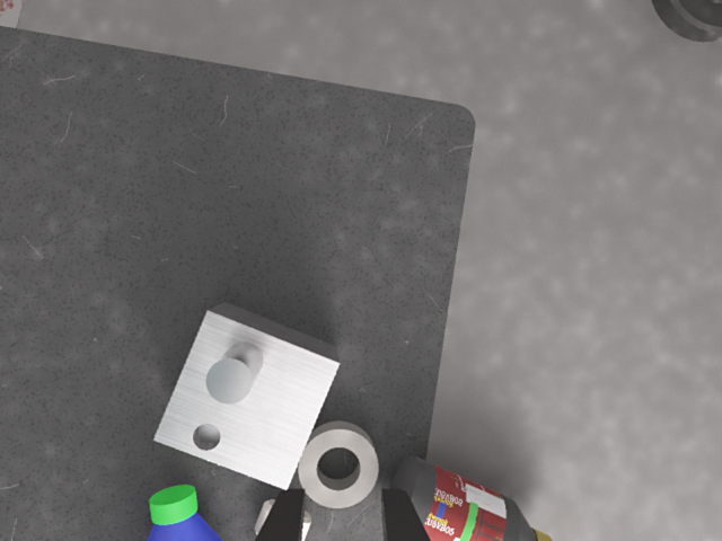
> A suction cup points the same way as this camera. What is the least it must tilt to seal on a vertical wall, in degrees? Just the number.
85
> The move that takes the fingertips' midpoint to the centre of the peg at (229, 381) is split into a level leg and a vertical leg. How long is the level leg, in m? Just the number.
0.056
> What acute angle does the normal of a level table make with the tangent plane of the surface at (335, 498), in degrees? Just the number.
90
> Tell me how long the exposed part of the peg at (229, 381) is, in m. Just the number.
0.054
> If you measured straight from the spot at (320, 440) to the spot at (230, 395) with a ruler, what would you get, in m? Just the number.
0.122
